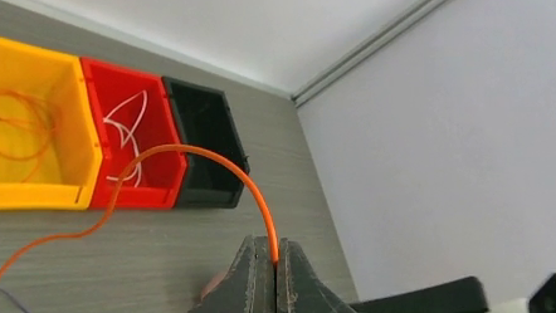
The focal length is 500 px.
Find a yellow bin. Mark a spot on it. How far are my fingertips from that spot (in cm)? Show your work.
Where the fingertips would meet: at (273, 250), depth ≈ 14.9 cm
Yellow bin: at (33, 156), depth ≈ 57.3 cm
Forward = object depth - fingertip depth = 57.3 - 14.9 = 42.4 cm
Right of the fingertips ≈ -29.0 cm
Down from the fingertips ≈ -5.7 cm
Distance = sqrt(forward^2 + right^2 + down^2) = sqrt(42.4^2 + (-29.0)^2 + (-5.7)^2) = 51.7 cm
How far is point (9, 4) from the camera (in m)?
0.648
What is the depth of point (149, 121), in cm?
68.1
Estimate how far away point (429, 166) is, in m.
0.924
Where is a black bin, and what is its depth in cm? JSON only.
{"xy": [203, 117], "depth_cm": 78.9}
